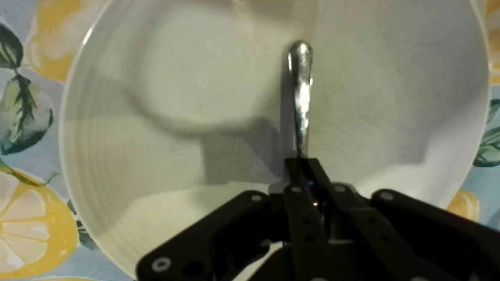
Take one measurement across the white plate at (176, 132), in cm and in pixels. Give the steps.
Actual span ≈ 21.2 cm
Opposite edges: (60, 137), (479, 137)
Apparent span = 479 - 60 = 419 px
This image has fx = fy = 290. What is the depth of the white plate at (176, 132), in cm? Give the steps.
Depth = focal length × actual span / apparent span = 290 × 21.2 / 419 = 14.7 cm
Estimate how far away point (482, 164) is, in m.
0.21
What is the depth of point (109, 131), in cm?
13.0
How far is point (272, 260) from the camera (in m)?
0.09
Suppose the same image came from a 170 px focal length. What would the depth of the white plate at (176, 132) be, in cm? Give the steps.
Depth = focal length × actual span / apparent span = 170 × 21.2 / 419 = 8.6 cm
